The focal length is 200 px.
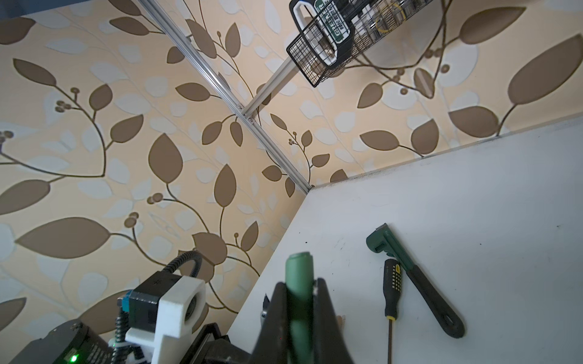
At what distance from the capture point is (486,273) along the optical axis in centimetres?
29.4

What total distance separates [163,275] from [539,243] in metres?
0.455

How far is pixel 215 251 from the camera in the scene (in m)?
0.696

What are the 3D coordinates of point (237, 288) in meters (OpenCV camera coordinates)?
(-0.216, 0.370, 0.717)

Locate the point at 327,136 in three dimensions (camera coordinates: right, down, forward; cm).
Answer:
(10.0, -13.2, 71.5)

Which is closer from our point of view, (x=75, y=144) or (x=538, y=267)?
(x=538, y=267)

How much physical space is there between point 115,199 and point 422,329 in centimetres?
75.7

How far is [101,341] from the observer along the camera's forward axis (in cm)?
19.0

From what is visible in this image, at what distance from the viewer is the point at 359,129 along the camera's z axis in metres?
0.632

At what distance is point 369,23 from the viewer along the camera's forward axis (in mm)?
316

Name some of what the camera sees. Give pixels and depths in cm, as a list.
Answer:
- green cap (299, 264): 8.8 cm

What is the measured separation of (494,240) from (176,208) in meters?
0.770

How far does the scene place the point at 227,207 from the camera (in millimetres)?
750

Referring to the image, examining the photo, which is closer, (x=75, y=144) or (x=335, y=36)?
(x=335, y=36)

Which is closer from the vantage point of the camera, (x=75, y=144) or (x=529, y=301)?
(x=529, y=301)

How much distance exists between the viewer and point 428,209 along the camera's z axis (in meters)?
0.436

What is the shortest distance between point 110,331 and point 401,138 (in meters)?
0.903

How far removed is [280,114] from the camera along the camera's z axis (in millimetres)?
759
